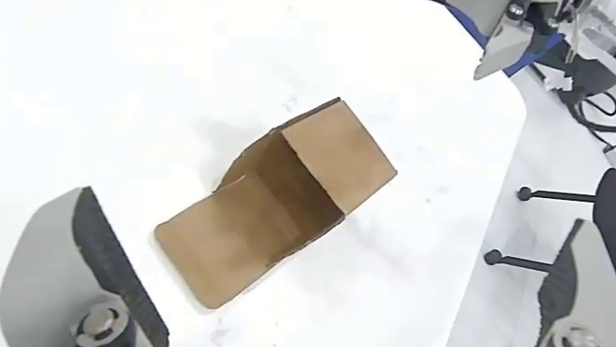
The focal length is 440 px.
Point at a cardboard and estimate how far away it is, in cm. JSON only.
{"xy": [299, 179], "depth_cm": 34.4}
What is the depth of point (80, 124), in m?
0.327
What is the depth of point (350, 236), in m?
0.429
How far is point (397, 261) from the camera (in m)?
0.450
